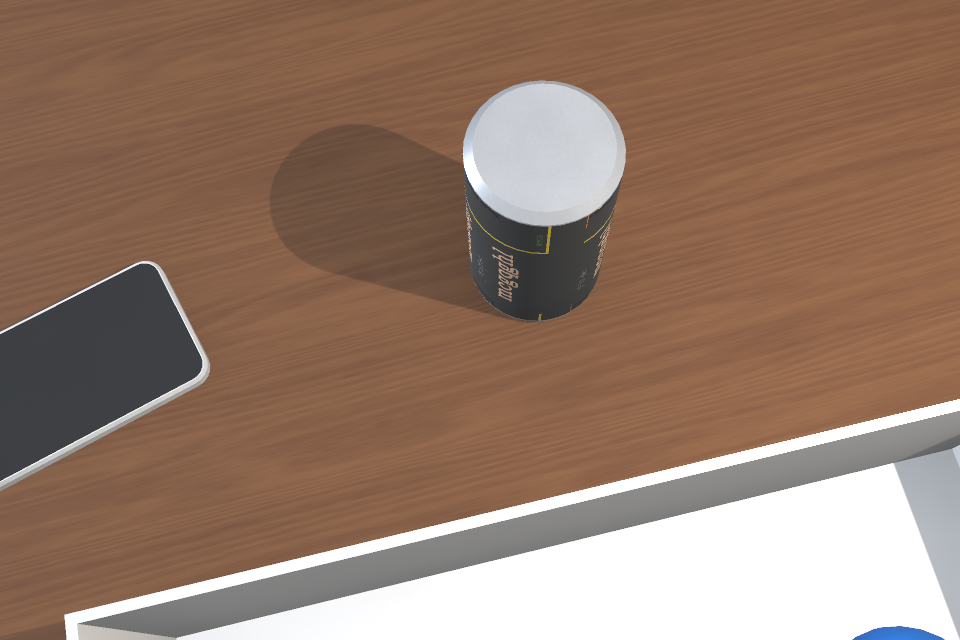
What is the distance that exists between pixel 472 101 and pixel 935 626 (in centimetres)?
34.5

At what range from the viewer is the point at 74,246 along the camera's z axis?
21.17 inches

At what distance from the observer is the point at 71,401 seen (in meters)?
0.50

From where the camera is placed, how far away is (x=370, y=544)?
366 millimetres

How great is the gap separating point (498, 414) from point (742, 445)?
118 millimetres

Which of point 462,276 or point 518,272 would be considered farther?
point 462,276

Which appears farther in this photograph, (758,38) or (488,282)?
(758,38)

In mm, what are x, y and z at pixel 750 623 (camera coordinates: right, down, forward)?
(122, 137, 467)

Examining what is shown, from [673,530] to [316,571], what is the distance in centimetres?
18.2

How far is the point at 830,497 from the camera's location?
1.591ft

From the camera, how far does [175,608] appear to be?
1.248 ft

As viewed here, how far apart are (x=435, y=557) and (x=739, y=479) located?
12.6 centimetres

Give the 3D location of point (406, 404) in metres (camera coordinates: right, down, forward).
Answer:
(-0.036, 0.041, 0.506)

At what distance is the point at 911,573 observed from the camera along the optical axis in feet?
1.55

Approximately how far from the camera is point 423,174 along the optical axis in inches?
21.57

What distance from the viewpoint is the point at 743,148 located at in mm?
550

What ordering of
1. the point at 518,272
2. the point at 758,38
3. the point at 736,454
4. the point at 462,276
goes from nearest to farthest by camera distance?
1. the point at 736,454
2. the point at 518,272
3. the point at 462,276
4. the point at 758,38
